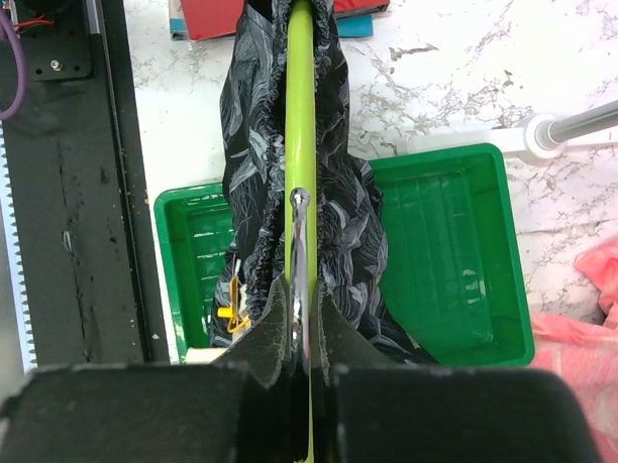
Q: How far is pixel column 583, row 30 from me, looking through this camera (centimetres)?
A: 51.0 cm
Q: How far from the camera would you say pixel column 541, row 157 is (centimetres)?
A: 47.3 cm
Q: Depth estimate for pixel column 357, row 38, please. I need it in centimetres.
A: 48.1 cm
Q: Estimate depth: pixel column 554, row 182. I need it in centimetres.
A: 49.9 cm
Q: How far is pixel column 563, row 133 from me, looking through this camera (centimetres)?
A: 43.4 cm
Q: What's nearer the camera in this picture, pixel column 552, row 456 or pixel column 523, row 151?
A: pixel column 552, row 456
Q: In three-dimensional space, how far apart are pixel column 357, row 38 and pixel column 541, row 157 (centimetres)?
A: 26.6 cm
